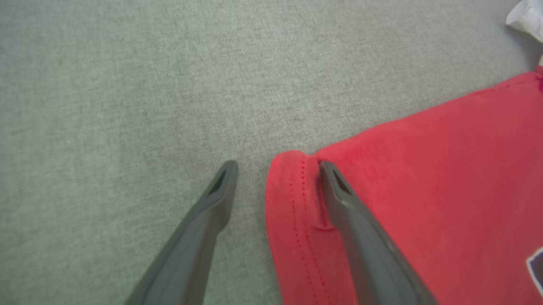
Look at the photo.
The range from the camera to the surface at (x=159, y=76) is 4.0 inches.
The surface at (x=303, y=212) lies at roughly 3.8 inches from the camera.
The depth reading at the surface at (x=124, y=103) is 3.7 inches.
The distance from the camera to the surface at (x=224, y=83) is 4.2 inches.
